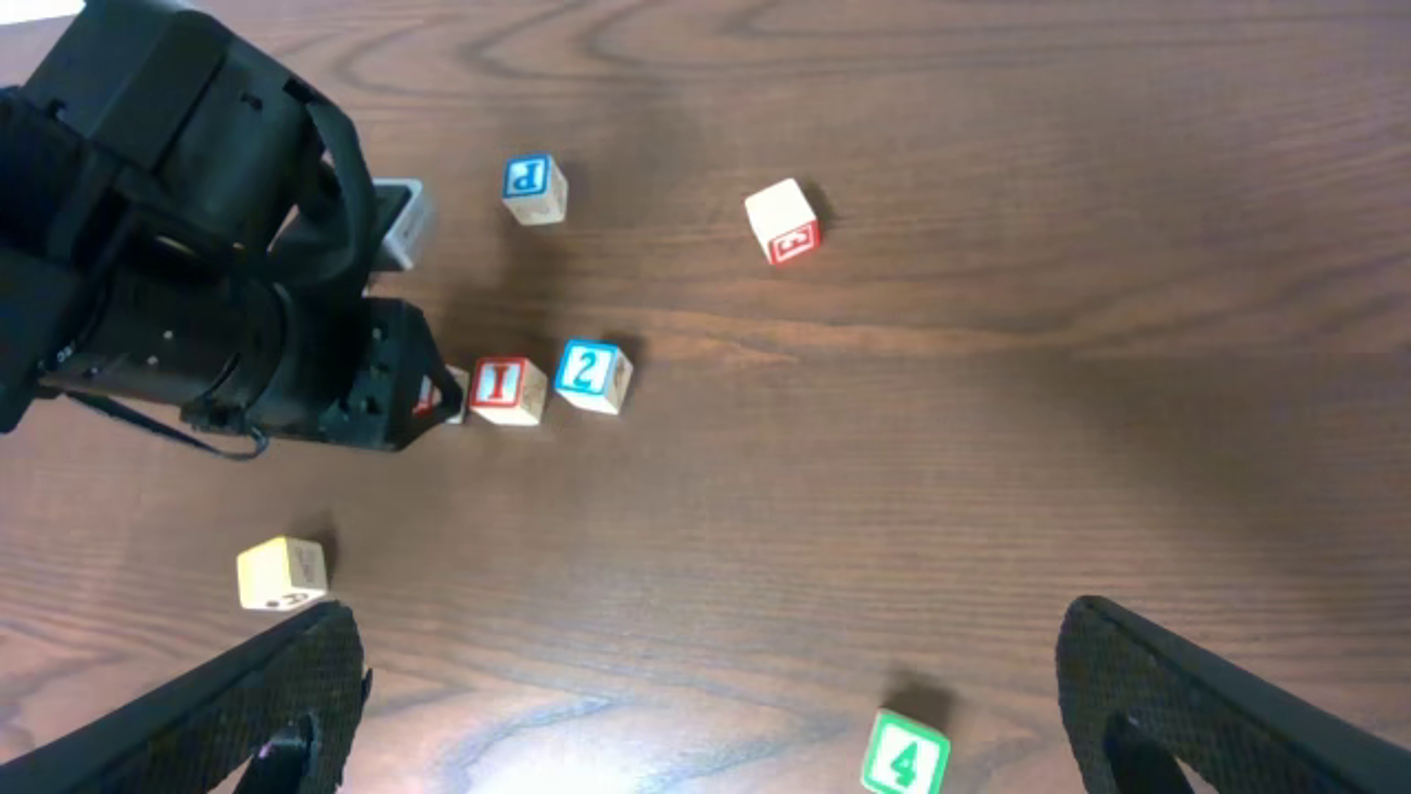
Robot gripper fingers open to 3 in: is the cube at (536,186) narrow enough to fit between them?
=> yes
What displacement of the block at (777,208), in camera-frame left/right, up/down and forward/back, would make it coincide with the cube at (536,186)?
=> 5.5 in left, 0.9 in up, 1.4 in forward
Does the block at (777,208) come in wider than 2.3 in?
=> no
